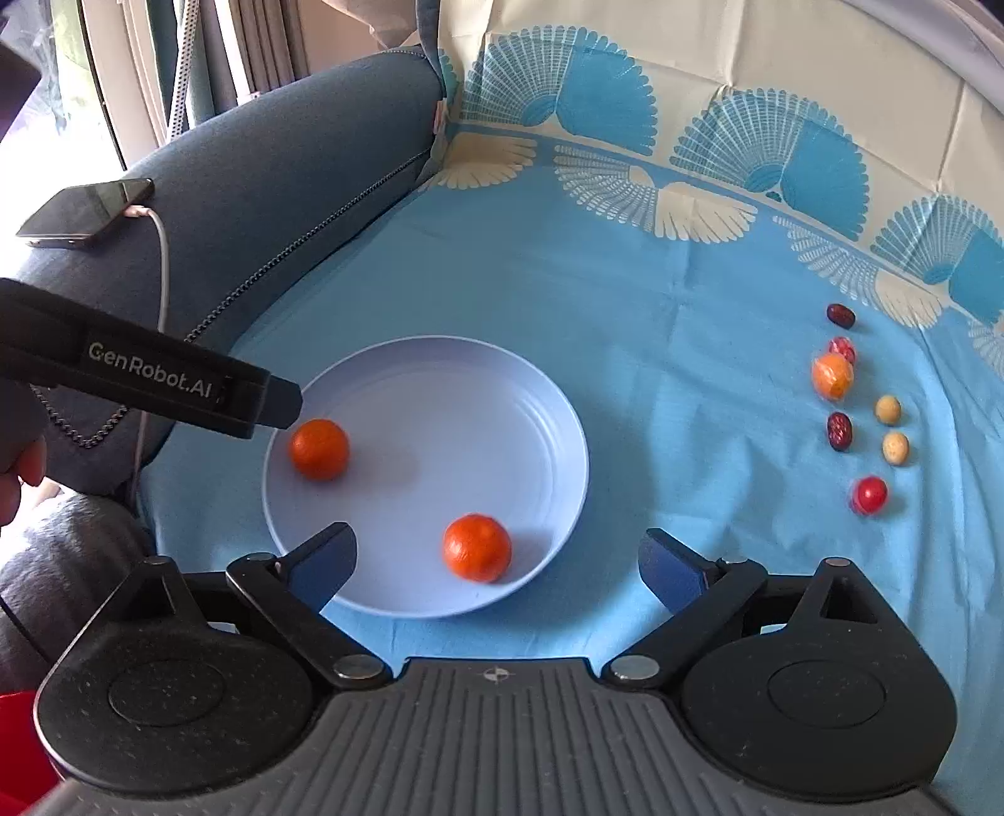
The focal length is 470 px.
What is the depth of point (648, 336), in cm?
37.1
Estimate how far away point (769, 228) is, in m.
0.468
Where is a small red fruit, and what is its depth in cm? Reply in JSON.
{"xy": [838, 426], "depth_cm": 29.3}
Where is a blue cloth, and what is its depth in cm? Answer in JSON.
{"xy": [681, 349], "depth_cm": 36.1}
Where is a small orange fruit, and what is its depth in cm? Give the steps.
Location: (475, 542)
Endpoints: (443, 546), (511, 550)
Size in pixels = √((511 - 443)² + (550 - 546)²) = 68 px
Physical size ≈ 3.5 cm
Depth = focal length × physical size / size in pixels = 470 × 3.5 / 68 = 24.2 cm
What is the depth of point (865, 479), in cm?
26.1
